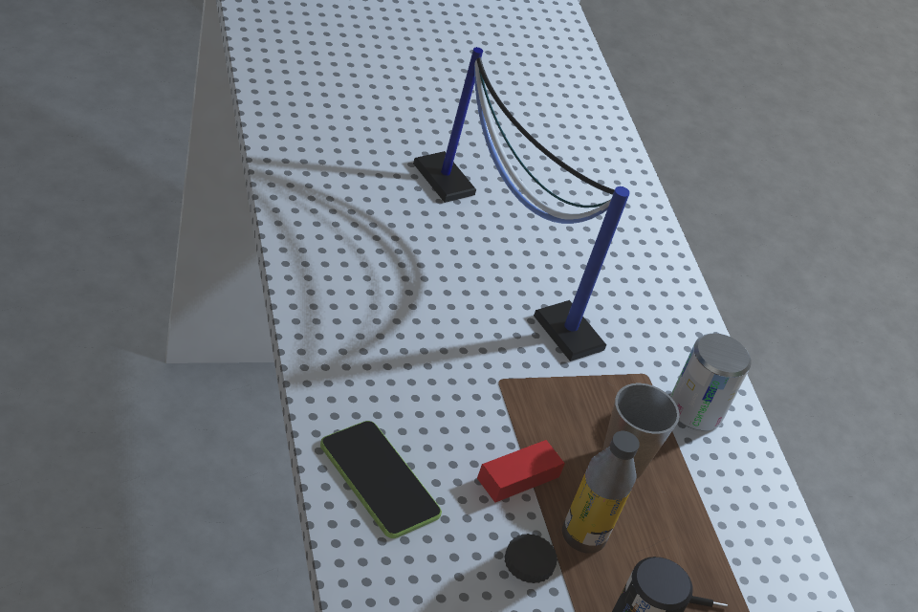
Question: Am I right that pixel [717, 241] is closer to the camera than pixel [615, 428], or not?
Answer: No

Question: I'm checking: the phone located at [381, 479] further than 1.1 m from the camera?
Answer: Yes

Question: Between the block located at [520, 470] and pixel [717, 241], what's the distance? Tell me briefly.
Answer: roughly 2.09 m

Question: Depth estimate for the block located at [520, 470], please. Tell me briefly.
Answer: 1.71 m.

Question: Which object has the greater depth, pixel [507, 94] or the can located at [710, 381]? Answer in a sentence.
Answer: It's pixel [507, 94].

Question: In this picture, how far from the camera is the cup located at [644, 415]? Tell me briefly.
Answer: Somewhere near 1.77 m.

